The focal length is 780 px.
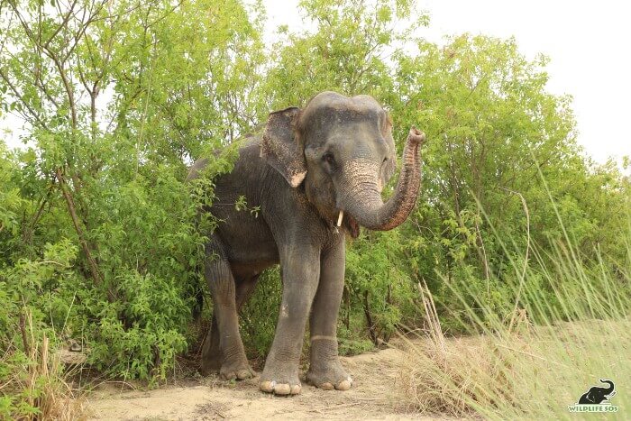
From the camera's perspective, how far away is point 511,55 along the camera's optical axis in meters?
13.2

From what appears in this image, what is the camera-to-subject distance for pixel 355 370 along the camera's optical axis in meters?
8.65

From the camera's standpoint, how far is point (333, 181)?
288 inches

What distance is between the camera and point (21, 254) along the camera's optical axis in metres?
6.85

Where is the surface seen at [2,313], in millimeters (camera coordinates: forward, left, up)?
(5527, 2213, -726)

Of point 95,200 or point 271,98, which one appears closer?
point 95,200

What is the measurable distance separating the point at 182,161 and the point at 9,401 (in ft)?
16.6

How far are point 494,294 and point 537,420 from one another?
17.5 ft

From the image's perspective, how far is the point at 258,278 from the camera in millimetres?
9156

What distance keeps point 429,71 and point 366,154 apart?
3987mm

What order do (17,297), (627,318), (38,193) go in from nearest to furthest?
(627,318), (17,297), (38,193)

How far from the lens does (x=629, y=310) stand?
4285mm

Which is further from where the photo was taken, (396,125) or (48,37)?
(396,125)

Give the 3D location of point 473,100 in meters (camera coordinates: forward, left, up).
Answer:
(11.87, -2.40, 1.67)

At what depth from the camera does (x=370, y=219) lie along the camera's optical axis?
6.64 m

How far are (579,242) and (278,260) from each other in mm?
5672

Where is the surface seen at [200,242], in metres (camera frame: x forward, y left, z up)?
(7.75, 1.14, -0.31)

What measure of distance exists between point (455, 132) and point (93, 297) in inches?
220

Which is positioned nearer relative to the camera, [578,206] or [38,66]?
[38,66]

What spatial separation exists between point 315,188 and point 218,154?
5.17ft

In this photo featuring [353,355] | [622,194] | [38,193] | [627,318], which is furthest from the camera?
[622,194]

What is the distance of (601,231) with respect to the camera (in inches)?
527

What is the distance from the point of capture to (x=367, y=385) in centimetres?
788
